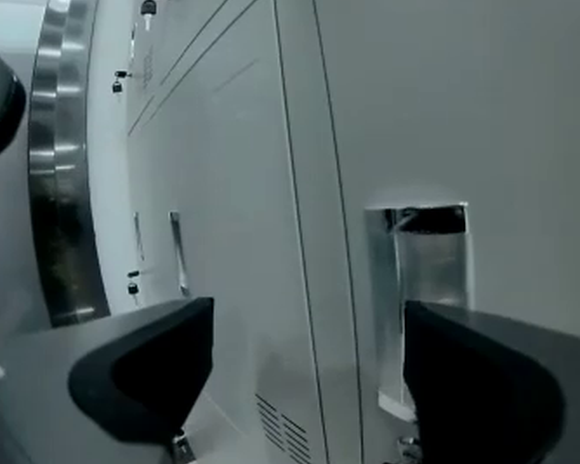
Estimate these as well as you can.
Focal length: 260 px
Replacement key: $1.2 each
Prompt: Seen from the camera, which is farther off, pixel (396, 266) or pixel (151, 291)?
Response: Pixel (151, 291).

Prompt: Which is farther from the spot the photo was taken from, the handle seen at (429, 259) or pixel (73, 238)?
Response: Pixel (73, 238).

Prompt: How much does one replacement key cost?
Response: $1.2

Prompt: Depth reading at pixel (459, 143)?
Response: Roughly 7.5 cm.

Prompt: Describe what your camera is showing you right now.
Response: I'm facing pale grey cabinet or locker doors, with my two dark gripper fingers reaching in from the bottom of the view. A shiny recessed metal handle is on the right, and several small keys hang from locks on the left. A strip of reflective metal curves down the far left side.

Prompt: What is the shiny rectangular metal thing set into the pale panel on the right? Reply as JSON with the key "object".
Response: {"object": "recessed handle"}

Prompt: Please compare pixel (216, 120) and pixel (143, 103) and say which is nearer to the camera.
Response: Pixel (216, 120).

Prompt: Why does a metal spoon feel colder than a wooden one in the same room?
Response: Metal conducts heat away from your hand faster than wood does.

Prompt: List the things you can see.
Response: Cabinet doors, metal handles, keys, vent slots, gripper fingers

